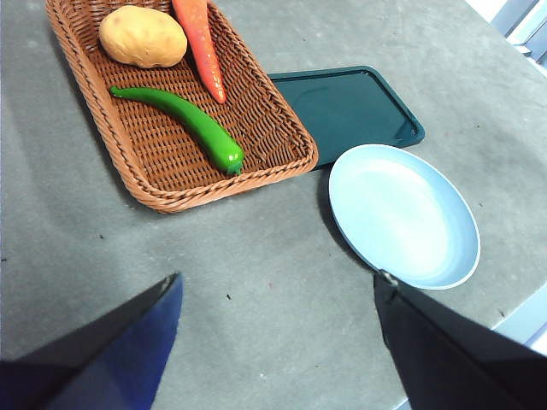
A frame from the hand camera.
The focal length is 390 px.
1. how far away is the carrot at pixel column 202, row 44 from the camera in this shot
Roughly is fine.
445 millimeters
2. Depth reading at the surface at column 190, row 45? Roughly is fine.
452 millimeters
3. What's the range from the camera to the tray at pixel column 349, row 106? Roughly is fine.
558 millimeters
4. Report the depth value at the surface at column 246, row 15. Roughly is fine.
603 millimeters
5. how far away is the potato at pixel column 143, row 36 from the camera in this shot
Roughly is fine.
411 millimeters
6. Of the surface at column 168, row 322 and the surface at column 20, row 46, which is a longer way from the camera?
the surface at column 20, row 46
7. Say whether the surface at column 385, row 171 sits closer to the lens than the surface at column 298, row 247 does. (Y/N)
N
